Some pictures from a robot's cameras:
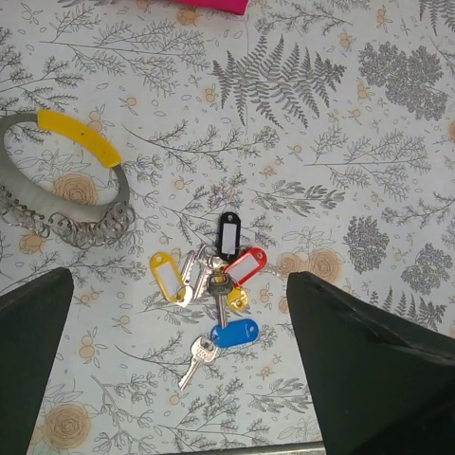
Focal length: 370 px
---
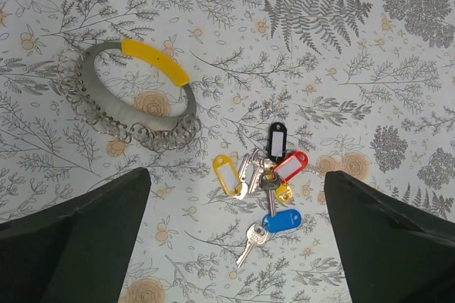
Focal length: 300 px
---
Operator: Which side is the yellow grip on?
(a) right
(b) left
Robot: b
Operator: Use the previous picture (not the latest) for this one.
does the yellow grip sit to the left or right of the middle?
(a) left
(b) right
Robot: a
